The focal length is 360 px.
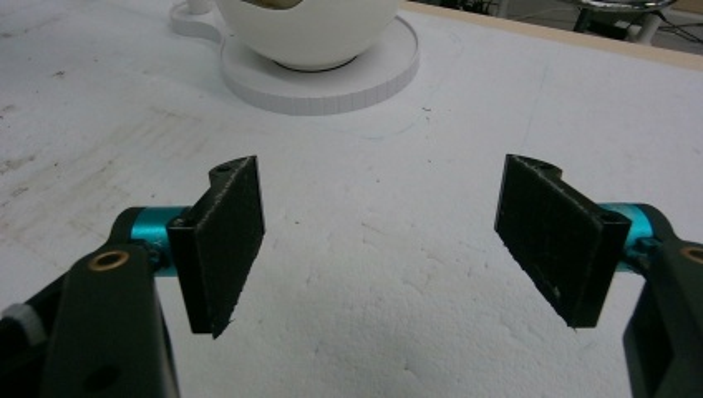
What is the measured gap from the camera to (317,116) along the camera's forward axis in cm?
25.8

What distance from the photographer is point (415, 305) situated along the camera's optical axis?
164 millimetres

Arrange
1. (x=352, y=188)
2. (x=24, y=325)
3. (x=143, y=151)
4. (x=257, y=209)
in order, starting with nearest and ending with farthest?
(x=24, y=325) → (x=257, y=209) → (x=352, y=188) → (x=143, y=151)

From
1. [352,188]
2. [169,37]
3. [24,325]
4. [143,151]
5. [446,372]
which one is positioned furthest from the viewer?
[169,37]

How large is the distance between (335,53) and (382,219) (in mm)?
127

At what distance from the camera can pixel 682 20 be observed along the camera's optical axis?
168.9 cm

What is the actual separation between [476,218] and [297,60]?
0.162m

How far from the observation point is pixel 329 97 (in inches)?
9.89

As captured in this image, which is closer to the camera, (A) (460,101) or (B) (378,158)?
(B) (378,158)

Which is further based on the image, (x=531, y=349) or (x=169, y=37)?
(x=169, y=37)

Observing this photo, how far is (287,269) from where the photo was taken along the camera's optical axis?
17.7 cm

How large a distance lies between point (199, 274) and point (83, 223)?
17.1 cm

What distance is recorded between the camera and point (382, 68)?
0.898ft

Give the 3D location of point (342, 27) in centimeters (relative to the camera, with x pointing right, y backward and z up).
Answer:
(-0.5, -22.9, 10.9)

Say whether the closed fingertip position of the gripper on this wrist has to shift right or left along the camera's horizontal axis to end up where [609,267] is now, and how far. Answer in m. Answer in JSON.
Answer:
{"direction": "right", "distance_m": 0.045}

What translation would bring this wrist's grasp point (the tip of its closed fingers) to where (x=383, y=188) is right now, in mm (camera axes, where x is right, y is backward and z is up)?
(10, -99, 13)

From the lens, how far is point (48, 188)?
0.217 meters

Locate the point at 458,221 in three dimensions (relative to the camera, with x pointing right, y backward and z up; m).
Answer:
(0.058, -0.194, -0.012)

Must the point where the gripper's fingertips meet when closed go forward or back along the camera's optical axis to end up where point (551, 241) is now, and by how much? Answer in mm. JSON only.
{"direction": "back", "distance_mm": 26}

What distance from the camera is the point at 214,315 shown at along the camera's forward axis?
7.8 centimetres

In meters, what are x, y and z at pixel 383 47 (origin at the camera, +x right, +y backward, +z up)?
(0.027, -0.296, 0.125)

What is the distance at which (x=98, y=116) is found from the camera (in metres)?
0.264

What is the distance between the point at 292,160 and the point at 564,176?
0.543ft

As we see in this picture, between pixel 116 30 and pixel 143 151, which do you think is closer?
pixel 143 151

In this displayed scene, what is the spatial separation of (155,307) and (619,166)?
0.255 meters

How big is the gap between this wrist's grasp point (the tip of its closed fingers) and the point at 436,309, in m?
0.073

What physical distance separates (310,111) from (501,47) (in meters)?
0.188
